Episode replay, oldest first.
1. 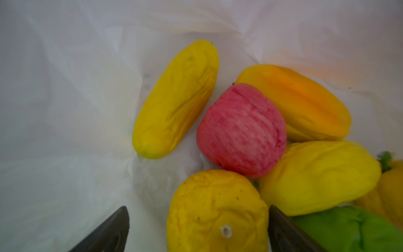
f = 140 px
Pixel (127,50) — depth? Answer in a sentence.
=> Its depth is about 16.3 cm.
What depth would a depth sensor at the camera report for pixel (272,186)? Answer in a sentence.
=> It's about 11.2 cm away.
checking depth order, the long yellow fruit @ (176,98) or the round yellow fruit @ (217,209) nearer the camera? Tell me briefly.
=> The round yellow fruit, it seems.
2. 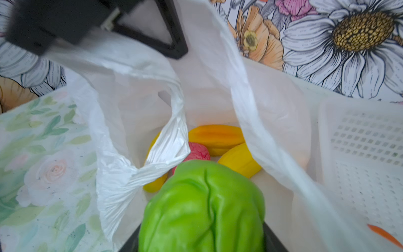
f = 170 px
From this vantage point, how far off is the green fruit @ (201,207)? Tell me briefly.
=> Around 6.8 cm.
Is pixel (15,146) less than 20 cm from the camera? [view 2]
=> nope
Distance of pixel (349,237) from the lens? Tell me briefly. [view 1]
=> 9.3 cm, roughly.
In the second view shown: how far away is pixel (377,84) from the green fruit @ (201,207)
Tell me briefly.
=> ~56.0 cm
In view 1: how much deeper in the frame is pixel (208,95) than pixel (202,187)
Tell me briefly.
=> About 4.5 cm further away.
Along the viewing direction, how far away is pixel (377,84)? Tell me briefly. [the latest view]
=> 40.8 cm.
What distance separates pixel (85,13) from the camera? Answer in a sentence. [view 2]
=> I'd say 7.4 cm.
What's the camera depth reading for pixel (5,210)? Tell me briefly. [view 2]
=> Looks like 29.0 cm.
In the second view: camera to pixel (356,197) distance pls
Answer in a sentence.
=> It's about 26.8 cm away.
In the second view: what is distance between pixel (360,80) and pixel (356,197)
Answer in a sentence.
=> That's roughly 30.8 cm.
